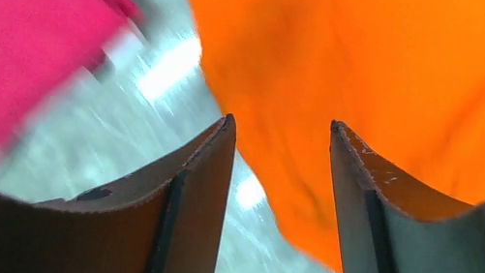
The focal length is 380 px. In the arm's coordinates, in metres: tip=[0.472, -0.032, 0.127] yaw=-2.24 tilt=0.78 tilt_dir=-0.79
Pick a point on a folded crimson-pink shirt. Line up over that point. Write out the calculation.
Folded crimson-pink shirt: pixel (37, 13)
Going straight down, the gripper lands at: (270, 91)
Gap right in the picture: about -0.116 m
Gap up in the picture: about 0.046 m
Picture right, in the arm's axes = (cos(yaw), sin(yaw)) = (cos(-2.24), sin(-2.24)) = (-0.620, -0.784)
Picture up, in the arm's axes = (-sin(yaw), cos(yaw)) = (0.784, -0.620)
Move = gap right * picture right + gap up * picture up = -0.116 * (-0.620, -0.784) + 0.046 * (0.784, -0.620) = (0.108, 0.062) m
New position = tip + move = (0.472, -0.032) + (0.108, 0.062) = (0.580, 0.030) m
Distance to move = sqrt(0.108^2 + 0.062^2) = 0.125 m
Lined up to begin with (within 0.02 m)? 0.125 >= 0.02, so no
